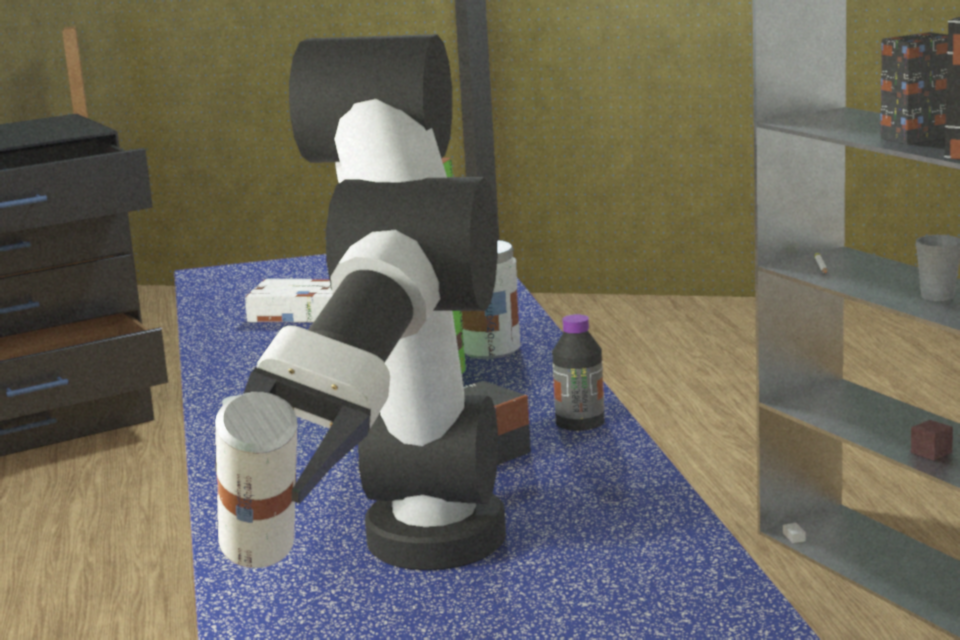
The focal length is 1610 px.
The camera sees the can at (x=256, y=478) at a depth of 1.06m.
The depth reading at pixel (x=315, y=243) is 4.73m.
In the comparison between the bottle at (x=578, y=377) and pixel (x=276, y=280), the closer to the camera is the bottle at (x=578, y=377).
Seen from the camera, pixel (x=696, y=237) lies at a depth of 4.43m.
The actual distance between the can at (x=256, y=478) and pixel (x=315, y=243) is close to 3.70m.
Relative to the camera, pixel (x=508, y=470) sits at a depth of 1.77m.
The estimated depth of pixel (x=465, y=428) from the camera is 1.53m.
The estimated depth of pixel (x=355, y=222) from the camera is 1.25m.
